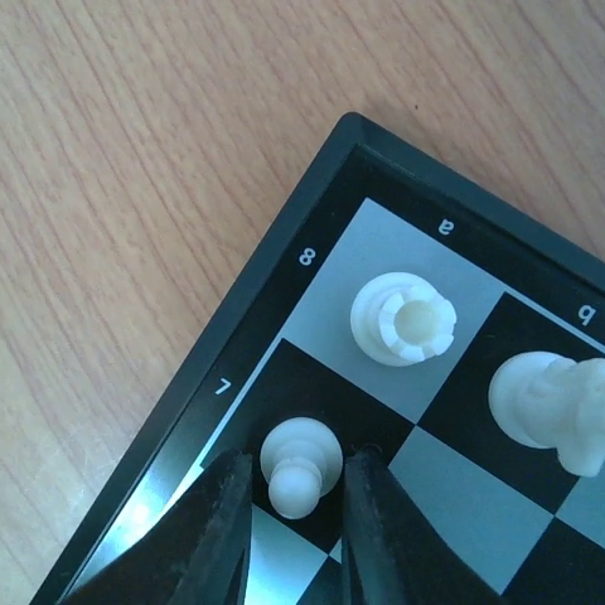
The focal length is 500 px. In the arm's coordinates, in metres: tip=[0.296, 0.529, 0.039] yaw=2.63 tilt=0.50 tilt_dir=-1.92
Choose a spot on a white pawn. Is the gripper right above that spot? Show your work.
White pawn: at (300, 454)
Spot straight below the gripper: (302, 476)
Offset right in the picture ≈ 0.000 m
Offset up in the picture ≈ 0.006 m
Picture right, in the arm's axes = (cos(yaw), sin(yaw)) = (cos(2.63), sin(2.63)) = (-0.872, 0.490)
Picture up, in the arm's axes = (-sin(yaw), cos(yaw)) = (-0.490, -0.872)
Move = offset right × picture right + offset up × picture up = 0.000 × (-0.872, 0.490) + 0.006 × (-0.490, -0.872) = (-0.003, -0.005) m
Goal = tip + move = (0.296, 0.529) + (-0.003, -0.005) = (0.293, 0.524) m
Distance to move = √((-0.003)² + (-0.005)²) = 0.006 m
Lined up (within 0.02 m)? 0.006 < 0.02, so yes
